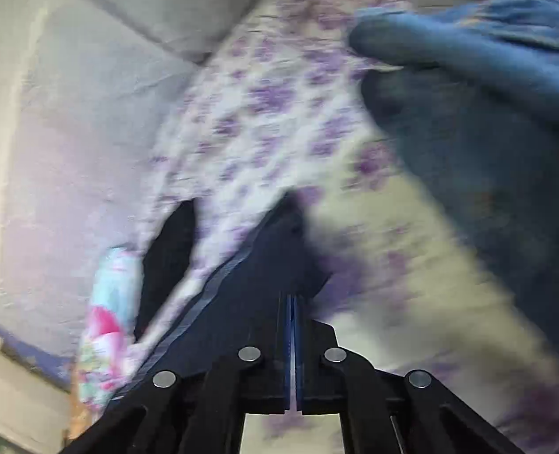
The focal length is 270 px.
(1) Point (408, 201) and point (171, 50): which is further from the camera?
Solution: It's point (171, 50).
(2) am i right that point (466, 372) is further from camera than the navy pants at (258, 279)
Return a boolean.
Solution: false
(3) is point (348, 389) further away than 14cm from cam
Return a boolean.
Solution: false
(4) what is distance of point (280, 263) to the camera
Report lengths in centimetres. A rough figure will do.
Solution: 22cm from the camera.
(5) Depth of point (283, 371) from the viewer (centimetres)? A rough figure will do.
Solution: Maybe 7cm.
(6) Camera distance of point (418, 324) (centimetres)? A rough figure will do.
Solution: Approximately 11cm.
